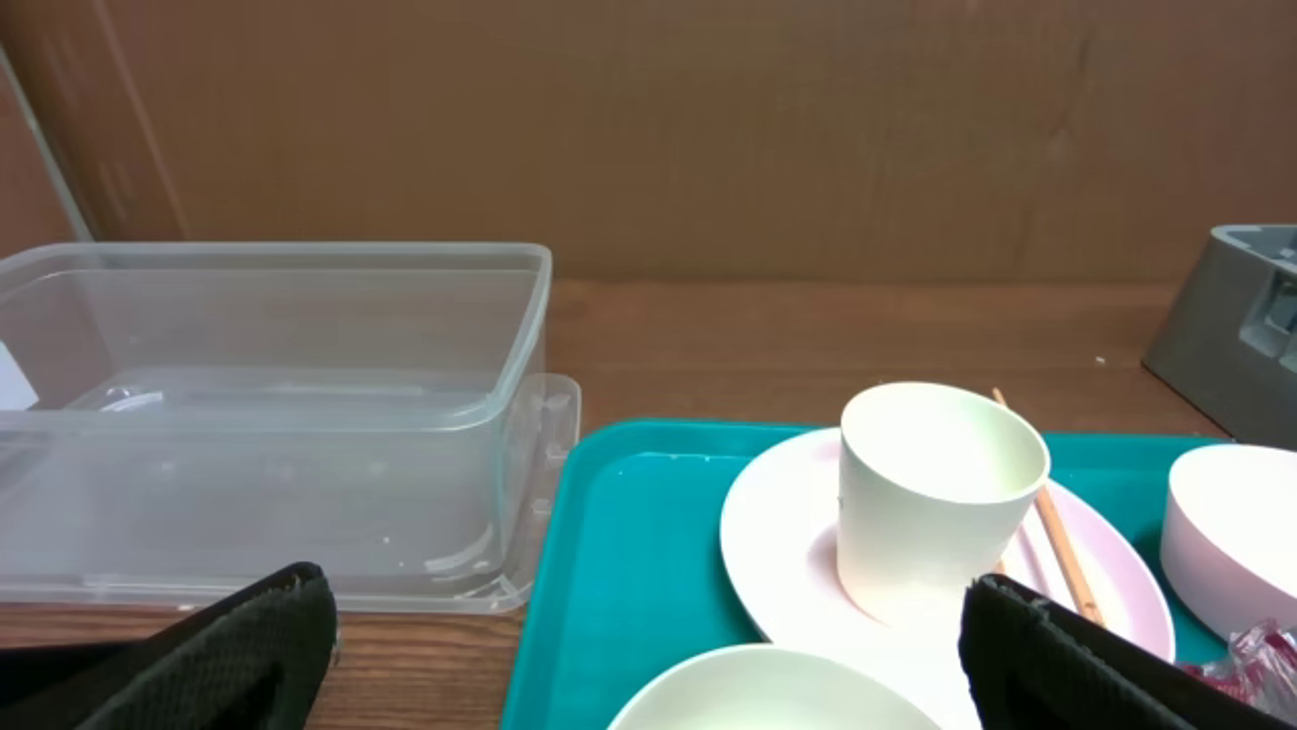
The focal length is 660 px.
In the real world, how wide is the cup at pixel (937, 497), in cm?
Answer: 6.6 cm.
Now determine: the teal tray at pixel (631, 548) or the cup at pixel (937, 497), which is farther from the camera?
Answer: The teal tray.
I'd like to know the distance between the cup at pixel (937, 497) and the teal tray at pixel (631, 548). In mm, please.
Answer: 153 mm.
